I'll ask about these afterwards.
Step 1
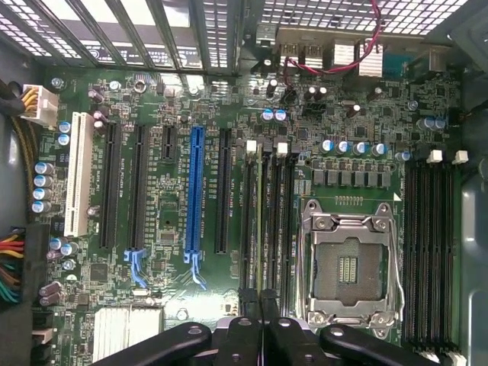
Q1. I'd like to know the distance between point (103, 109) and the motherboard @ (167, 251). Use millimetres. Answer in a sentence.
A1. The vector from point (103, 109) to the motherboard @ (167, 251) has a length of 114 mm.

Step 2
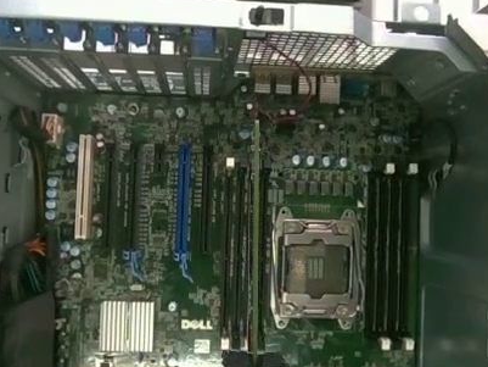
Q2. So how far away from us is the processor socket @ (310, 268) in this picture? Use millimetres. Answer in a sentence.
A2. From the viewpoint of this photo, the processor socket @ (310, 268) is 409 mm away.

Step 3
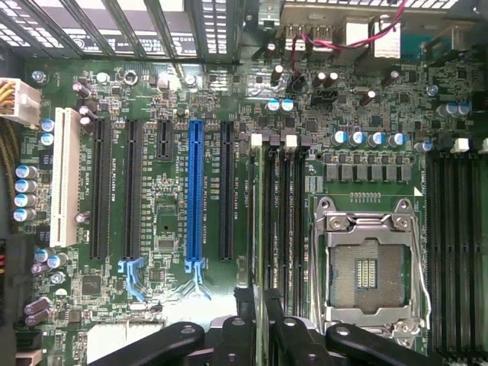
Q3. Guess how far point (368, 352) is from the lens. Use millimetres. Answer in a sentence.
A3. The depth of point (368, 352) is 83 mm.

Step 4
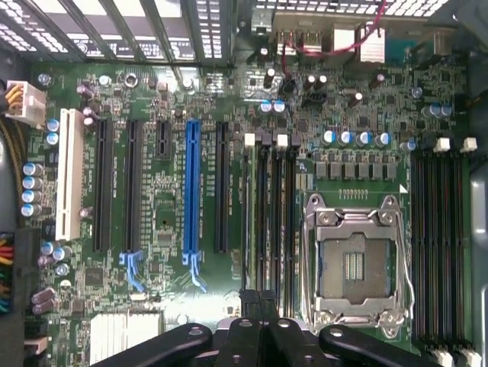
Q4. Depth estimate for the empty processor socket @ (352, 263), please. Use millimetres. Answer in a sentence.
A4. The empty processor socket @ (352, 263) sits 215 mm from the camera.

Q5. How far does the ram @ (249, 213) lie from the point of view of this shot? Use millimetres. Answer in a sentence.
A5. The estimated depth of the ram @ (249, 213) from the camera is 214 mm.

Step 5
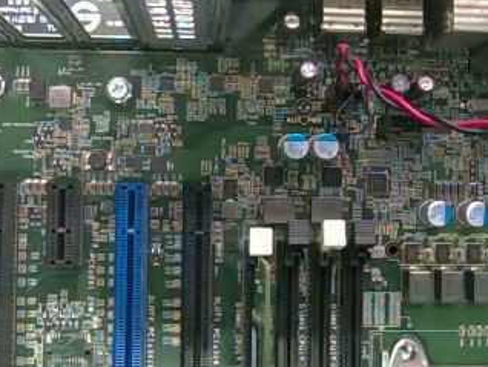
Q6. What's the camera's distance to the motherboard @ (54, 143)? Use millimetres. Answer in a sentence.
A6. The depth of the motherboard @ (54, 143) is 191 mm.

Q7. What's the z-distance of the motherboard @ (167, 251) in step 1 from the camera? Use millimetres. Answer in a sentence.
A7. The depth of the motherboard @ (167, 251) in step 1 is 217 mm.

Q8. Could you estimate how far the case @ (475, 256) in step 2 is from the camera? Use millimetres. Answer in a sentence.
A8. Relative to the camera, the case @ (475, 256) in step 2 sits at a depth of 336 mm.

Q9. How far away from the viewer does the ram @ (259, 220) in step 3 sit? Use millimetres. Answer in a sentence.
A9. In camera coordinates, the ram @ (259, 220) in step 3 has a depth of 199 mm.

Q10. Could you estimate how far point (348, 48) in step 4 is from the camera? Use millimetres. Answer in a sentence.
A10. Relative to the camera, point (348, 48) in step 4 sits at a depth of 194 mm.

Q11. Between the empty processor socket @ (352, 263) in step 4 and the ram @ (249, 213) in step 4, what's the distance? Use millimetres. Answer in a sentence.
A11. The distance separating the empty processor socket @ (352, 263) in step 4 and the ram @ (249, 213) in step 4 is roughly 82 mm.

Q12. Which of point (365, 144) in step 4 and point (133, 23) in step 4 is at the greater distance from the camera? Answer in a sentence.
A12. From the camera's viewpoint, the farther of point (365, 144) in step 4 and point (133, 23) in step 4 is point (365, 144) in step 4.

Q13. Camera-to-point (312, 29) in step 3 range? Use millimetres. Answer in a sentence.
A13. Point (312, 29) in step 3 appears at a camera distance of 194 mm.

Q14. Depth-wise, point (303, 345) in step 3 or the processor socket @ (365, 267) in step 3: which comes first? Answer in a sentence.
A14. Of point (303, 345) in step 3 and the processor socket @ (365, 267) in step 3, nearest the camera position is point (303, 345) in step 3.

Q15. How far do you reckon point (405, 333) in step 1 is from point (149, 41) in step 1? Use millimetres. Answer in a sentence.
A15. The distance from point (405, 333) in step 1 to point (149, 41) in step 1 is 270 mm.

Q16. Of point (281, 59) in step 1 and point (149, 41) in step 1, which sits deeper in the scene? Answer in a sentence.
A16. Looking at point (281, 59) in step 1 and point (149, 41) in step 1, the one further back is point (281, 59) in step 1.

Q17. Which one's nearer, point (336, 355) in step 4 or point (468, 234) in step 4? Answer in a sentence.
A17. In the depth comparison of point (336, 355) in step 4 and point (468, 234) in step 4, the closer one is point (336, 355) in step 4.

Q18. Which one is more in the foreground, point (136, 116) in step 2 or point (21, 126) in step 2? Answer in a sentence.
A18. Looking at point (136, 116) in step 2 and point (21, 126) in step 2, the camera sits closer to point (21, 126) in step 2.

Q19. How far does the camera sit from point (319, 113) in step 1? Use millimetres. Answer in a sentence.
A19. The distance from the camera to point (319, 113) in step 1 is 224 mm.

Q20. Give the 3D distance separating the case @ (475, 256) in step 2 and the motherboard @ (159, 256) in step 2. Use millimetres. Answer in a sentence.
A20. The segment joining the case @ (475, 256) in step 2 and the motherboard @ (159, 256) in step 2 has a length of 242 mm.

